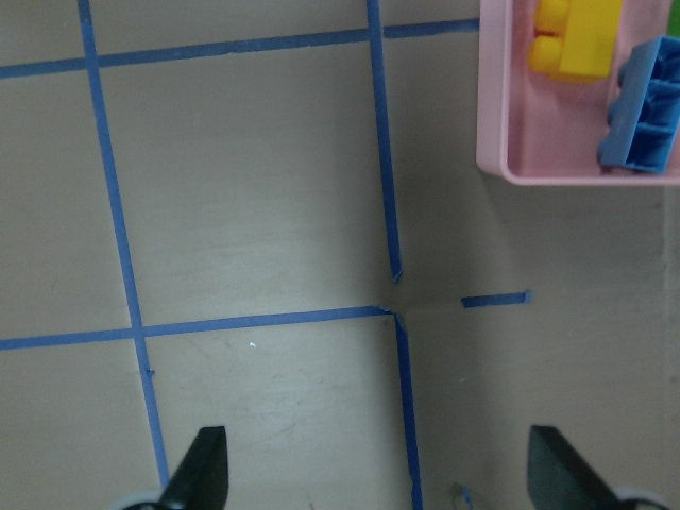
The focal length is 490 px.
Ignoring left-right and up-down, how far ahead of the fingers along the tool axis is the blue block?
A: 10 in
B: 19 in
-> A: 10 in
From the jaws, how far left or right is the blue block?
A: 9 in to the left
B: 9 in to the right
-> B: 9 in to the right
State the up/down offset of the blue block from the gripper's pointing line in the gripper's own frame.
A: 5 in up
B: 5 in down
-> A: 5 in up
